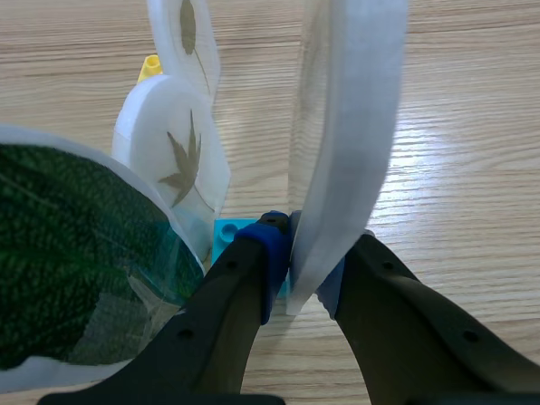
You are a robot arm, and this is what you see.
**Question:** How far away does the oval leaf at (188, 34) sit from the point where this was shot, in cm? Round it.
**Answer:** I'd say 15 cm.

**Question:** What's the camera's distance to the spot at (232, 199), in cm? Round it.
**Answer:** Depth: 19 cm.

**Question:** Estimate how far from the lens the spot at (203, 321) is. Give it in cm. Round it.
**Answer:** Maybe 9 cm.

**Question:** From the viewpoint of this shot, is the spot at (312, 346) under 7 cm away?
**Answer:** No

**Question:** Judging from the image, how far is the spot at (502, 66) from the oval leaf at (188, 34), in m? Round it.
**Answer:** Somewhere around 0.19 m.

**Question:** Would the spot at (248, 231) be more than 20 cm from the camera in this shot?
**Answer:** No

